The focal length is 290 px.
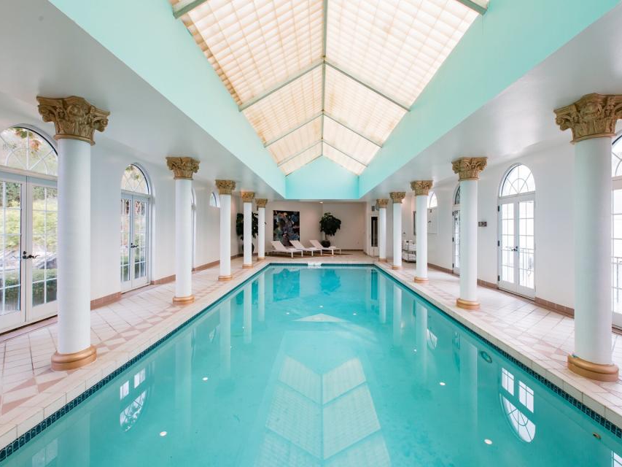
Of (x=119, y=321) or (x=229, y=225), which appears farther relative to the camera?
(x=229, y=225)

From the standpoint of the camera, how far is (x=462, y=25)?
427cm

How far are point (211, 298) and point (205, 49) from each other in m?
5.14

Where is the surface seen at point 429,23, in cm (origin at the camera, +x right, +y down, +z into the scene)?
(178, -315, 450)

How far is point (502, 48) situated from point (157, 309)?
22.7 ft

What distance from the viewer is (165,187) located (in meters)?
8.91

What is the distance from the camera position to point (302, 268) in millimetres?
13453

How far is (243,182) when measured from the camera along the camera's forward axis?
1003 centimetres

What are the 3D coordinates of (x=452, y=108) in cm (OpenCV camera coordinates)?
(210, -187, 448)

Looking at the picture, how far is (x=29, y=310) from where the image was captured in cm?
489

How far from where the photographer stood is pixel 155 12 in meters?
3.15

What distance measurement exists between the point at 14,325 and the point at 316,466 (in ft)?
17.9

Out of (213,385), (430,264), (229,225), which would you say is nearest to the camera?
(213,385)

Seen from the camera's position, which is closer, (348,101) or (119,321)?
(119,321)

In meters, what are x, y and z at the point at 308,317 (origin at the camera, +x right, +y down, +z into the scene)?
(-0.06, 1.80, 6.32)

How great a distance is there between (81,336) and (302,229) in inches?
635

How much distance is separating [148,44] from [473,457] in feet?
16.0

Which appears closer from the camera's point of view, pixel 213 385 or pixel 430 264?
pixel 213 385

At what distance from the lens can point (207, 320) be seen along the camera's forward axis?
233 inches

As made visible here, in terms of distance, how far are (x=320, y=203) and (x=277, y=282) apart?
10118 millimetres

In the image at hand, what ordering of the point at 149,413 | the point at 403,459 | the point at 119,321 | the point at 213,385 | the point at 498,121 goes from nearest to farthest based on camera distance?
1. the point at 403,459
2. the point at 149,413
3. the point at 213,385
4. the point at 498,121
5. the point at 119,321

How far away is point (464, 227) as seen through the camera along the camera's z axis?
20.9ft

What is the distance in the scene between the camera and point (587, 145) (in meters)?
3.52
